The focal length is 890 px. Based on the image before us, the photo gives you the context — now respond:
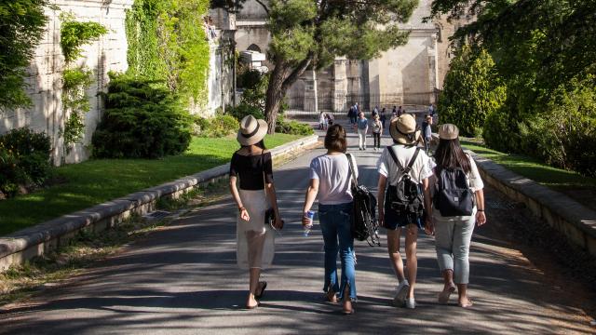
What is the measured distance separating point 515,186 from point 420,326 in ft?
38.6

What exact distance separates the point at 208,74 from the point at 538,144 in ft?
62.2

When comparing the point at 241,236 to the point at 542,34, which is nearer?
the point at 241,236

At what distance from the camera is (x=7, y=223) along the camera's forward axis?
43.3 ft

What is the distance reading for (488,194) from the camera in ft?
70.2

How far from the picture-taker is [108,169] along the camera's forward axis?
22.3 metres

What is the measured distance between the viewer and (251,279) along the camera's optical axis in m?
8.80

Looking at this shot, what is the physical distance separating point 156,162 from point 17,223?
12158 mm

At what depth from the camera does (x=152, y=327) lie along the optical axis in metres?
8.04

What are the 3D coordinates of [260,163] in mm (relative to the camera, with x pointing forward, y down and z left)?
(8891, -42, 376)

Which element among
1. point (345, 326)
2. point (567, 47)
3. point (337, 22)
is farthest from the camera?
point (337, 22)

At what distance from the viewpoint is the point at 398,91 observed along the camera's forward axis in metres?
77.8

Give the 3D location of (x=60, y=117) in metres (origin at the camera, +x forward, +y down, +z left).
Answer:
(23.00, -1.28, 6.13)

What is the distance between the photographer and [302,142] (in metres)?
43.0

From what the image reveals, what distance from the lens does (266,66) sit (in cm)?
7375

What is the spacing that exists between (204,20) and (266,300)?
36.0m

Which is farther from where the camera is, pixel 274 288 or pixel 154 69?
pixel 154 69

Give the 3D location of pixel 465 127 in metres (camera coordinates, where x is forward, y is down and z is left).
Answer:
(46.00, -2.04, -8.61)

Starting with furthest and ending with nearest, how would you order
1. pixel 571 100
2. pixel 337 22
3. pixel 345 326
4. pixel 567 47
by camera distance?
pixel 337 22 → pixel 571 100 → pixel 567 47 → pixel 345 326

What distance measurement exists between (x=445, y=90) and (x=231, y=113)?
37.2 feet

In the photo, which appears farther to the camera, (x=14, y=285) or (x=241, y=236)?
(x=14, y=285)

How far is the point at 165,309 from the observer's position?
8758 mm

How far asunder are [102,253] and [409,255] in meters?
5.97
